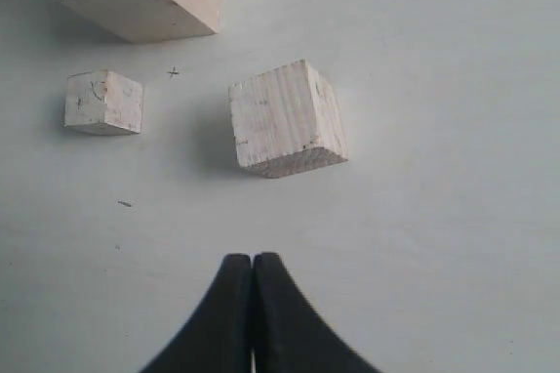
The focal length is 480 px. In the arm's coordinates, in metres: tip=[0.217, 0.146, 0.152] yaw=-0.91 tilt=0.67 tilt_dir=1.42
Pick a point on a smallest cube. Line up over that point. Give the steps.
Smallest cube: at (103, 101)
Going straight down, the gripper lands at: (388, 248)
Error right in the picture ≈ -0.191 m
Error up in the picture ≈ 0.095 m
Picture right, in the arm's axes = (cos(yaw), sin(yaw)) = (cos(-0.91), sin(-0.91)) = (0.614, -0.790)
Picture up, in the arm's axes = (-sin(yaw), cos(yaw)) = (0.790, 0.614)
Move = error right × picture right + error up × picture up = -0.191 × (0.614, -0.790) + 0.095 × (0.790, 0.614) = (-0.042, 0.209) m
New position = tip + move = (0.217, 0.146) + (-0.042, 0.209) = (0.175, 0.355) m
Length of the move = √((-0.042)² + 0.209²) = 0.213 m
Lined up already (within 0.02 m)? 0.213 ≥ 0.02, so no
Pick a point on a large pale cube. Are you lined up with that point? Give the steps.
Large pale cube: at (288, 128)
Going straight down, the gripper lands at: (388, 248)
Error right in the picture ≈ -0.044 m
Error up in the picture ≈ 0.064 m
Picture right, in the arm's axes = (cos(yaw), sin(yaw)) = (cos(-0.91), sin(-0.91)) = (0.614, -0.790)
Picture up, in the arm's axes = (-sin(yaw), cos(yaw)) = (0.790, 0.614)
Move = error right × picture right + error up × picture up = -0.044 × (0.614, -0.790) + 0.064 × (0.790, 0.614) = (0.024, 0.074) m
New position = tip + move = (0.217, 0.146) + (0.024, 0.074) = (0.241, 0.220) m
Length of the move = √(0.024² + 0.074²) = 0.078 m
Lined up (within 0.02 m)? 0.078 ≥ 0.02, so no
